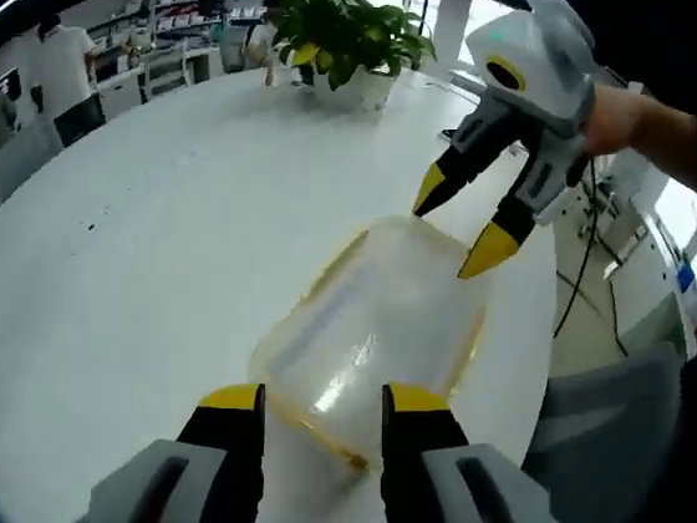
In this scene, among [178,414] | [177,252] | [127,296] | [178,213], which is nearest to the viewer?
[178,414]

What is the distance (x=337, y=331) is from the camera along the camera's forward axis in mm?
222

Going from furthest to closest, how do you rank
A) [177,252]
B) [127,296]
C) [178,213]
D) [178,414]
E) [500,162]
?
1. [500,162]
2. [178,213]
3. [177,252]
4. [127,296]
5. [178,414]

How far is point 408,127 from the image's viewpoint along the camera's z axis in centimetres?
55.0

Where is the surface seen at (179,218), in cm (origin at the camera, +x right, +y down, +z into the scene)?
(-20.7, -5.4, 27.5)

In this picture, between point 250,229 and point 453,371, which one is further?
point 250,229

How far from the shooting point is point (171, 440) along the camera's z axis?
0.13 metres

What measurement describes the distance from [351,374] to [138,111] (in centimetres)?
94.6

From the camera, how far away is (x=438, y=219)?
342mm

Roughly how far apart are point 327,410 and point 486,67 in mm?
263

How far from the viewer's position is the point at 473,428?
0.584ft

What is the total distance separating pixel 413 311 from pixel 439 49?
4.77 meters

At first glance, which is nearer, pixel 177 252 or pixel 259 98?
pixel 177 252

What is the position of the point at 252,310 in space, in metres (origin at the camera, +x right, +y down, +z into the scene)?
(-0.085, 0.044, 0.221)

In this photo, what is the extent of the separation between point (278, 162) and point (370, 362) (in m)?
0.31

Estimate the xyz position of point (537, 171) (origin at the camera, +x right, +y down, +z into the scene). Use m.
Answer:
(0.122, -0.057, 0.129)

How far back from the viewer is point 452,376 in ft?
0.69

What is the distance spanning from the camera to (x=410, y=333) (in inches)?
9.11

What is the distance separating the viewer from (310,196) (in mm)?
330

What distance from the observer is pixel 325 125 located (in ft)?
1.60

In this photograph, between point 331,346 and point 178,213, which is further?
point 178,213

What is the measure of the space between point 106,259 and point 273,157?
0.29 meters
